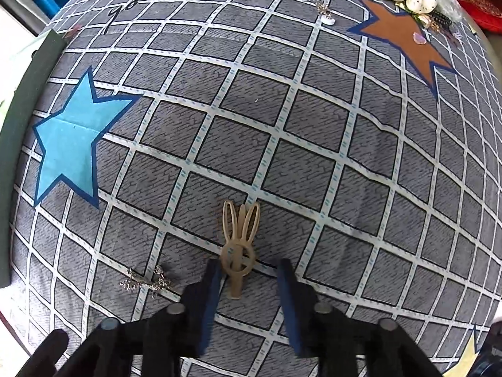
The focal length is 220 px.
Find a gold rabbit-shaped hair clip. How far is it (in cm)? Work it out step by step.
Location: (238, 242)
Opposite edges: (235, 298), (241, 205)
Apparent span = sqrt((241 - 235)**2 + (298 - 205)**2) = 93 px
Real span ~ 5.4 cm
Distance from the camera = focal length * real span / apparent span = 220 * 5.4 / 93 = 12.8 cm
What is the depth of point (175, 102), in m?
0.13
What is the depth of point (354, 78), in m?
0.13
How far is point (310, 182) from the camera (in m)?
0.13
